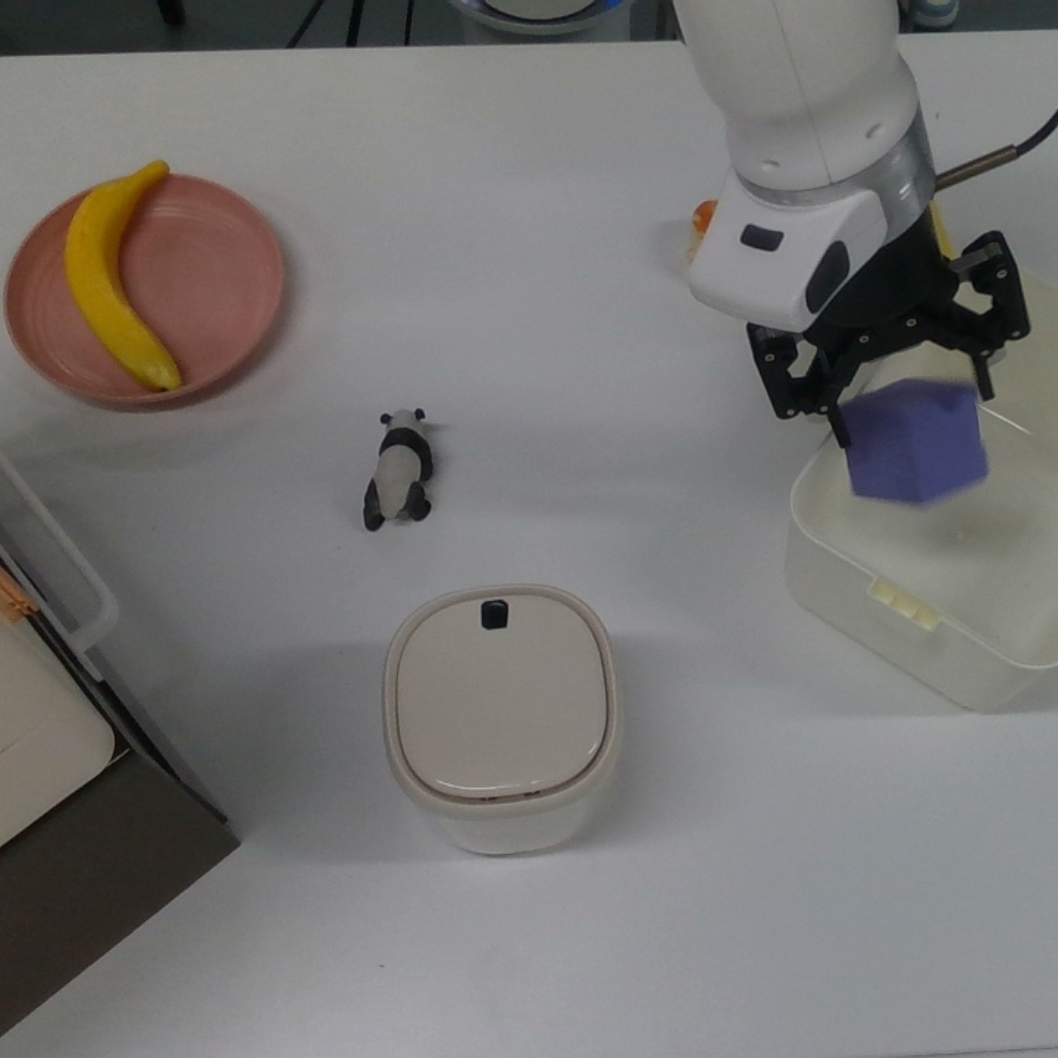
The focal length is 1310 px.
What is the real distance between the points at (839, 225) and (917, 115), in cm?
6.0
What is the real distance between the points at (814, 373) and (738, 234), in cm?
16.0
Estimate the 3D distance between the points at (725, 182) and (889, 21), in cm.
10.8
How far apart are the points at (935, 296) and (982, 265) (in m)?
0.028
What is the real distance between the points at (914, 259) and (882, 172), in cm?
6.7
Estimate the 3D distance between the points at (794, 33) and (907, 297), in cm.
16.9
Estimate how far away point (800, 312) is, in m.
0.581
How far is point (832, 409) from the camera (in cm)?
73.6
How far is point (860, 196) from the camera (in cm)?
57.4
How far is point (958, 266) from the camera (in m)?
0.677
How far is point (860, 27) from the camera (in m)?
0.521
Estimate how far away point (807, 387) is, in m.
0.735
